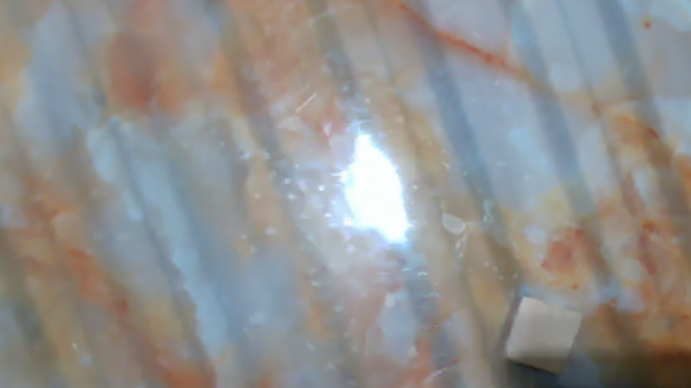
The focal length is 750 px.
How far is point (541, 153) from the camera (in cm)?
37.3
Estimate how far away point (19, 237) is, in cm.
36.6
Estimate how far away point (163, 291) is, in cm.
36.9
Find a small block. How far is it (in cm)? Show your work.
Position in the image: (546, 325)
Endpoints: (533, 365), (552, 305)
Size in the image = √((552 − 533)² + (365 − 305)²) = 63 px
Physical size ≈ 2.9 cm
Depth = focal length × physical size / size in the image = 750 × 2.9 / 63 = 34.5 cm
